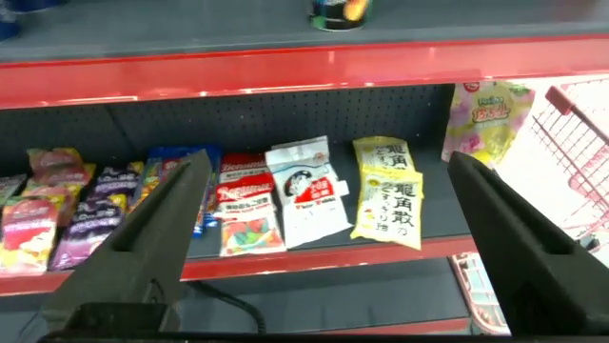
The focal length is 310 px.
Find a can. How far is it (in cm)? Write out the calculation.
Location: (337, 14)
Endpoints: (309, 15), (368, 15)
Size in pixels = 368 - 309 = 59 px
Real size ≈ 5.9 cm
Depth = focal length · real size / size in pixels = 310 · 5.9 / 59 = 31.0 cm
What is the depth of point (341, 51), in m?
0.299
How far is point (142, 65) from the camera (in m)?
0.289
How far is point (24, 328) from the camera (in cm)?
88.2
